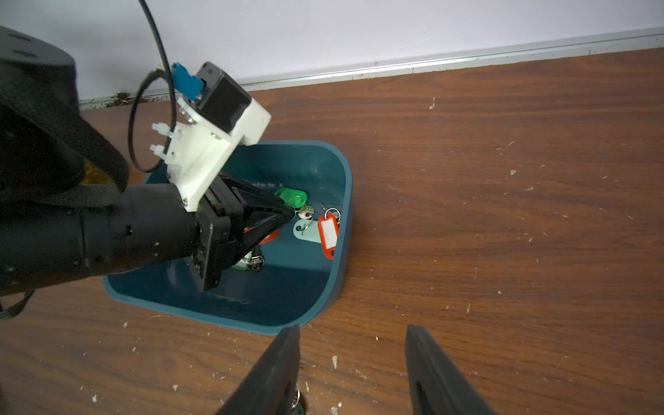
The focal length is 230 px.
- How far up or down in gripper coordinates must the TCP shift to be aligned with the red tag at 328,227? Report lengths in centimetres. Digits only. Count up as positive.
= -4.5
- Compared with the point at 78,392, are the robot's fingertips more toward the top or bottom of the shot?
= top
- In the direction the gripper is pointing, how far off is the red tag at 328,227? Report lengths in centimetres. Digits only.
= 15.9
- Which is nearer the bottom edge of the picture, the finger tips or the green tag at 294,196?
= the finger tips
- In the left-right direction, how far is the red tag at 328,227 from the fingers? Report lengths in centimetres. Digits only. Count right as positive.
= -1.4
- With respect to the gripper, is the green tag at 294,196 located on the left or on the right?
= left
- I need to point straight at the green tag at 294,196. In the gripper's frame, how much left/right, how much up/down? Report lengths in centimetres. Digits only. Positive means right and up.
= (-5.8, -2.7)
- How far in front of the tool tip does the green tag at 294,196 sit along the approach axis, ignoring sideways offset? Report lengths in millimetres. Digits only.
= 196
